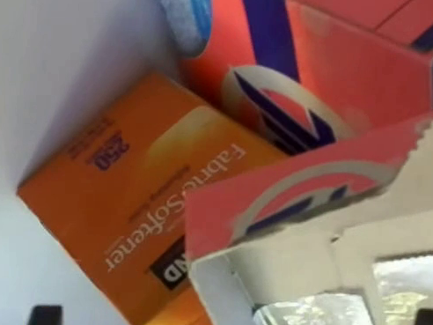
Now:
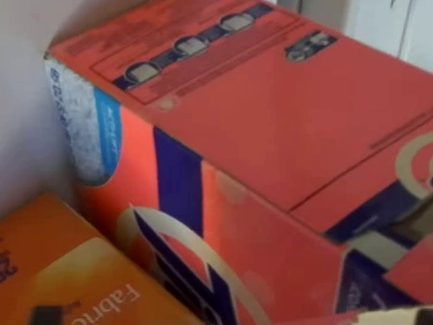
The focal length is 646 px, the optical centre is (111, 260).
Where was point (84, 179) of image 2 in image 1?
[185, 51]
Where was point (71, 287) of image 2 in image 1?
[180, 154]
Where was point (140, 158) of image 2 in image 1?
[230, 13]
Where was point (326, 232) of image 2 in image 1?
[412, 42]
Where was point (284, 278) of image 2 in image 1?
[380, 104]
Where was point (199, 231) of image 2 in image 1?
[295, 76]
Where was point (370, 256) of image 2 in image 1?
out of view
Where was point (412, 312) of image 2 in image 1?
out of view
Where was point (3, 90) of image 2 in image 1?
out of view
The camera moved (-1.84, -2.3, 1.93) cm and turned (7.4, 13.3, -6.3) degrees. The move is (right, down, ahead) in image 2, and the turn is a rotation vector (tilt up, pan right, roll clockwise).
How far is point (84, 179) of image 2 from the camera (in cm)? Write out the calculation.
In image 1: (185, 51)
Lens distortion: small
With the camera's turn undone = (185, 51) rotated by (-7.4, -13.3, 6.3) degrees = (52, 141)
Shift in y = 141 - 179 = -38 px
Pixels from centre = 141 - 260 = -119 px
Depth = (focal length * move down - pixels from centre * move ahead) / shift = (646 * (-2.3) - (-119) * 1.93) / (-38) = (-1485.8 - (-229.67)) / (-38) = -1256.13 / (-38) = 33.1 cm
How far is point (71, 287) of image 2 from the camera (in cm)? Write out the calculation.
In image 1: (180, 154)
Lens distortion: small
With the camera's turn undone = (180, 154) rotated by (-7.4, -13.3, 6.3) degrees = (36, 238)
Shift in y = 238 - 287 = -49 px
Pixels from centre = 238 - 260 = -22 px
Depth = (focal length * move down - pixels from centre * move ahead) / shift = (646 * (-2.3) - (-22) * 1.93) / (-49) = (-1485.8 - (-42.46)) / (-49) = -1443.34 / (-49) = 29.5 cm
